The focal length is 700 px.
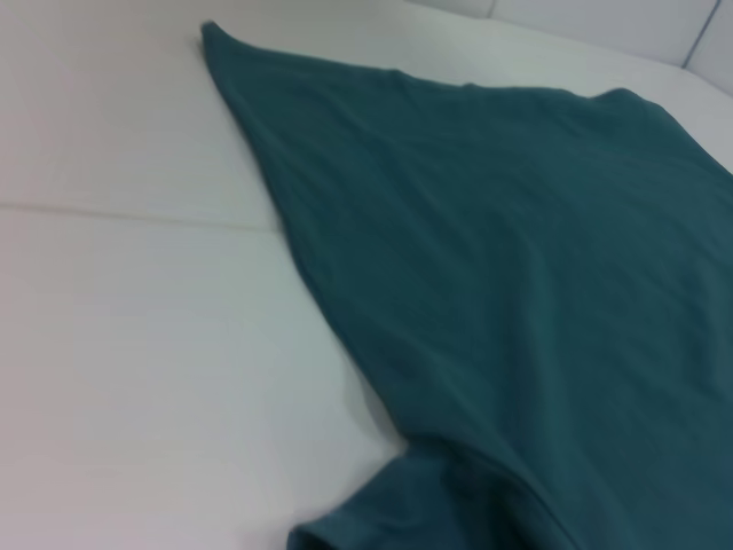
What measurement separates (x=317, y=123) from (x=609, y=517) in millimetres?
334

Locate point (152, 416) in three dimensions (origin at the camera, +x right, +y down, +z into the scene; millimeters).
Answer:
(-74, 49, 251)

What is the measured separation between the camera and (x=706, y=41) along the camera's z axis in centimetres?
109.3

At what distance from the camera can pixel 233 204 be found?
1.254ft

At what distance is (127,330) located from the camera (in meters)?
0.281

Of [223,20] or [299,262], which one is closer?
[299,262]

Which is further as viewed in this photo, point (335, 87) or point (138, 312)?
point (335, 87)

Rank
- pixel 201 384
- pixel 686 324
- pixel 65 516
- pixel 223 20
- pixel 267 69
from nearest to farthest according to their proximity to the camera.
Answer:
pixel 65 516 < pixel 201 384 < pixel 686 324 < pixel 267 69 < pixel 223 20

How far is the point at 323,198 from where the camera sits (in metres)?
0.413

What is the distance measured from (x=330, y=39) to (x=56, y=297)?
0.473 m

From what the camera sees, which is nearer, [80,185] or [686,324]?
[80,185]

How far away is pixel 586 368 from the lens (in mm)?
348

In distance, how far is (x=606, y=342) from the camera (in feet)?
1.230

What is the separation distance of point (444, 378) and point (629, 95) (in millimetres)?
525

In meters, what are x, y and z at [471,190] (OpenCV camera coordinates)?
(0.077, -0.062, 0.483)

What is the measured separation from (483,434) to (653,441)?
9.1cm

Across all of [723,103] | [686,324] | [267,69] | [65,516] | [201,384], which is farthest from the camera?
[723,103]

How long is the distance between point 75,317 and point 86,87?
0.721ft

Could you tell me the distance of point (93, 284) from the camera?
0.975 ft

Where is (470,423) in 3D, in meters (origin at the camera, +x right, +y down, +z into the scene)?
(0.044, 0.058, 0.280)

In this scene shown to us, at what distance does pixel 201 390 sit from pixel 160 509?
0.054 m

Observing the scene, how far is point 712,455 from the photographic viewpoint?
32.1 cm

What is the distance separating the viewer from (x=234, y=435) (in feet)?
0.835
